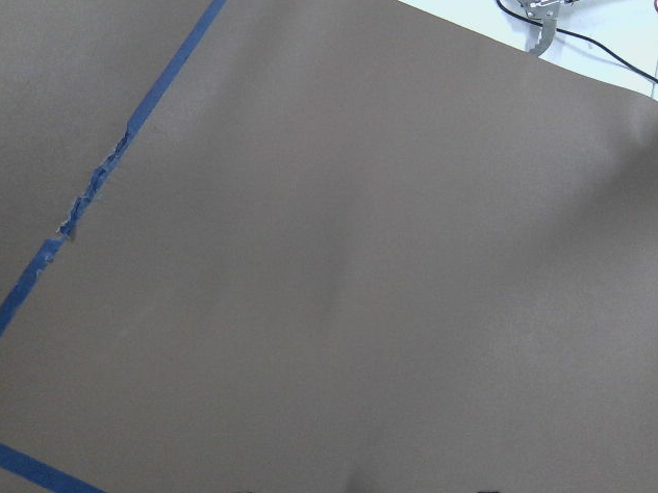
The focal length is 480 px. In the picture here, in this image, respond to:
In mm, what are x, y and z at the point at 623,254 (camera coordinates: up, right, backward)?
(-5, 203, -333)

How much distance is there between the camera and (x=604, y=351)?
304 mm

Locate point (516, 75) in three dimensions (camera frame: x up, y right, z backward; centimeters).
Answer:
(13.4, 14.7, -37.9)

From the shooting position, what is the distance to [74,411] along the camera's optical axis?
263mm

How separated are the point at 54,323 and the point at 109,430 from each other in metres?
0.07

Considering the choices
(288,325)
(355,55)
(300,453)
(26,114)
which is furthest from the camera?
(355,55)

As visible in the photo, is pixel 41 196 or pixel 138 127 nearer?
pixel 41 196

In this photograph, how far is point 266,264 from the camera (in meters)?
0.30

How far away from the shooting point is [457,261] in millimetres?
318

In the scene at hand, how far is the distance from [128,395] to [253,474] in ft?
0.27

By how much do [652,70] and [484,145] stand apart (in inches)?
13.38

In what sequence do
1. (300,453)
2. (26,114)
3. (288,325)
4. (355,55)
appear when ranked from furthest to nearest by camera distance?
(355,55) → (26,114) → (288,325) → (300,453)

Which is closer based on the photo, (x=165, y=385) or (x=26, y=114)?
(x=165, y=385)

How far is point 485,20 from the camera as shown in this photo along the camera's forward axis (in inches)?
21.32

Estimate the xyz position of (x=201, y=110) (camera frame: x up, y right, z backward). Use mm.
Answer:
(94, -88, -337)

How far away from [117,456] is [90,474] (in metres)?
0.02

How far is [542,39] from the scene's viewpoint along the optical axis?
0.52 meters

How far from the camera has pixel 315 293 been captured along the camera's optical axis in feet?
0.98

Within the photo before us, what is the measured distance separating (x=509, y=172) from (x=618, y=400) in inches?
6.45

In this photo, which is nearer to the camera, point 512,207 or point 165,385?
point 165,385

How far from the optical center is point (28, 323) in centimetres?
27.6

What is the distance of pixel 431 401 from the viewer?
0.933 feet

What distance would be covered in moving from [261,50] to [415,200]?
0.16 m
